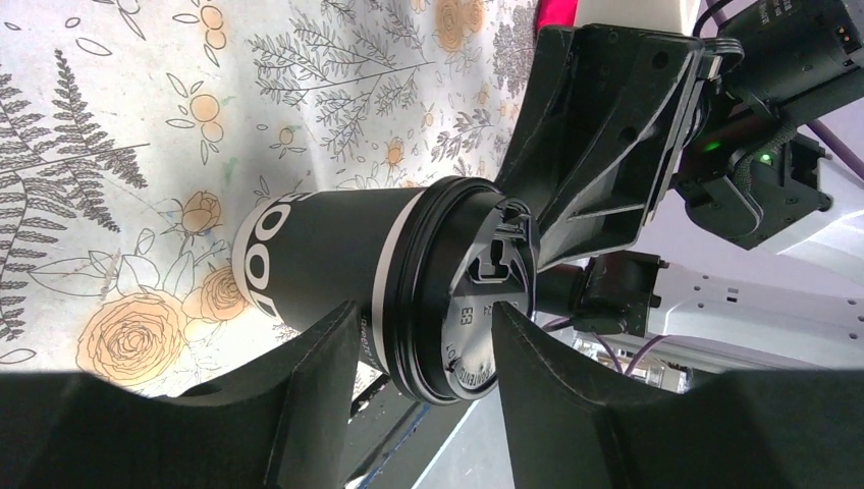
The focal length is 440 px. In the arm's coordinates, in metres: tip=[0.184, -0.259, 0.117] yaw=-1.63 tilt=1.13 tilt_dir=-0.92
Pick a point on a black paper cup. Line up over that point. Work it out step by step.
Black paper cup: at (418, 252)
Spot straight below the gripper: (427, 304)
Gap right in the picture ≈ -0.006 m
Gap up in the picture ≈ 0.020 m
Picture right, in the arm's axes = (cos(yaw), sin(yaw)) = (cos(-1.63), sin(-1.63)) = (-0.059, -0.998)
Picture up, in the arm's axes = (-sin(yaw), cos(yaw)) = (0.998, -0.059)
Move = gap right × picture right + gap up × picture up = -0.006 × (-0.059, -0.998) + 0.020 × (0.998, -0.059) = (0.020, 0.005) m
Target = tip + move = (0.184, -0.259) + (0.020, 0.005) = (0.204, -0.254) m
Distance to move = √(0.020² + 0.005²) = 0.021 m
Lined up before the move (within 0.02 m)? 0.021 ≥ 0.02, so no
